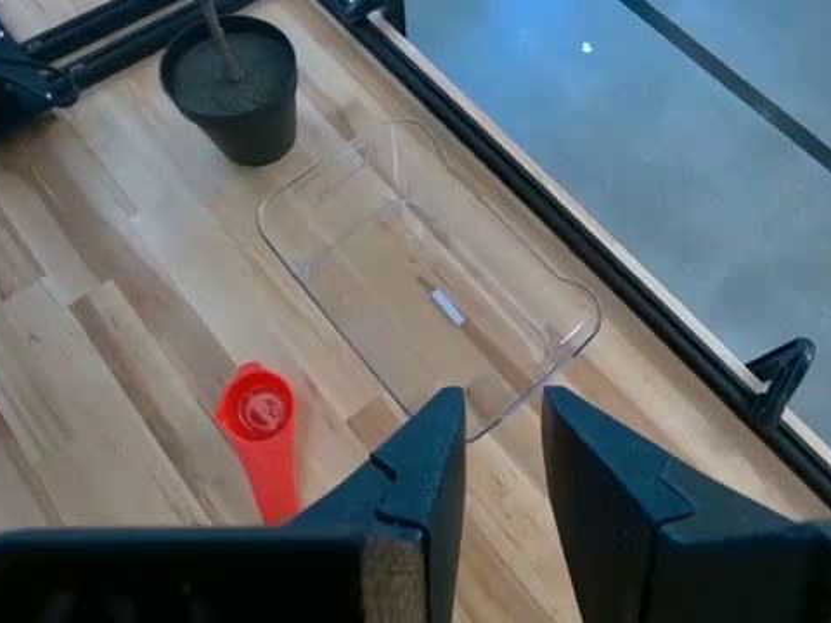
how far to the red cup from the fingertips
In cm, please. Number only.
41.9
